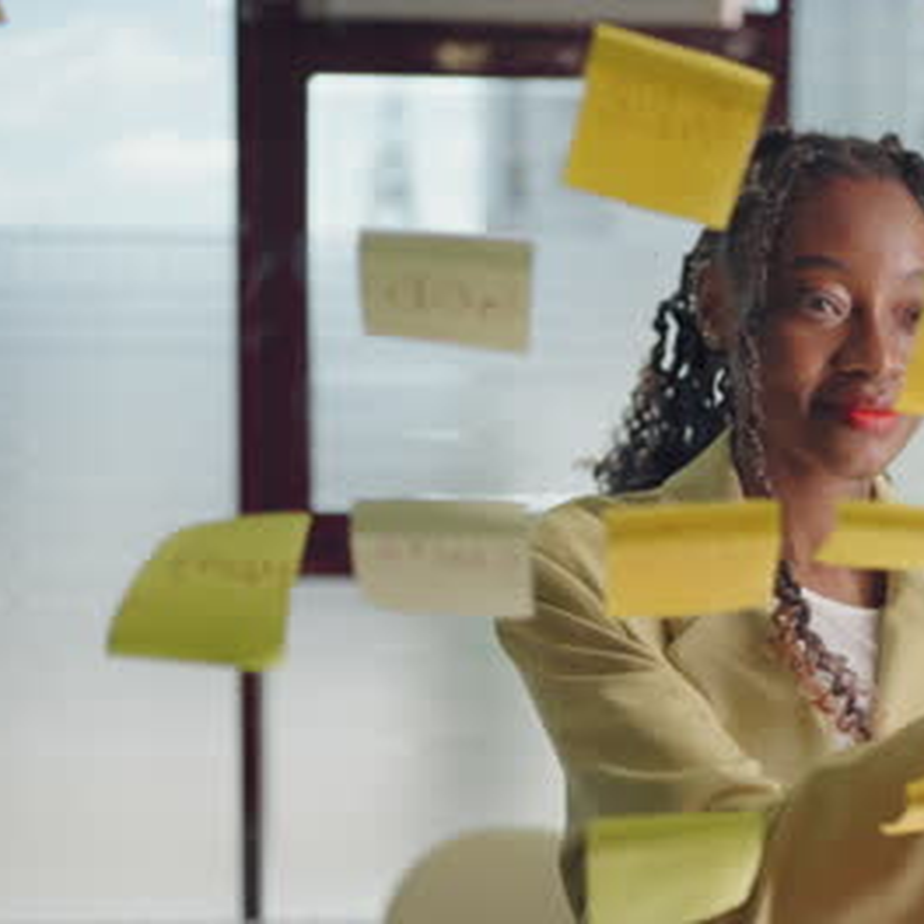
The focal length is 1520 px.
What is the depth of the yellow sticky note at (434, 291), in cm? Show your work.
Edge pixels: (358, 286), (531, 295)
Physical size ≈ 7.5 cm
Size in the image = √((531 − 358)² + (295 − 286)²) = 173 px
Depth = focal length × physical size / size in the image = 1520 × 7.5 / 173 = 65.9 cm
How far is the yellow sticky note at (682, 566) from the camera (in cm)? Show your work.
Edge pixels: (604, 560), (780, 555)
Physical size ≈ 7.8 cm
Size in the image = √((780 − 604)² + (560 − 555)²) = 176 px
Depth = focal length × physical size / size in the image = 1520 × 7.8 / 176 = 67.4 cm
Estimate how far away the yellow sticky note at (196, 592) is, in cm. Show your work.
Edge pixels: (107, 652), (308, 514)
Physical size ≈ 10.9 cm
Size in the image = √((308 − 107)² + (652 − 514)²) = 244 px
Depth = focal length × physical size / size in the image = 1520 × 10.9 / 244 = 67.9 cm
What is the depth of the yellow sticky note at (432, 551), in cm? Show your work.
Edge pixels: (351, 557), (531, 560)
Physical size ≈ 8.1 cm
Size in the image = √((531 − 351)² + (560 − 557)²) = 180 px
Depth = focal length × physical size / size in the image = 1520 × 8.1 / 180 = 68.4 cm
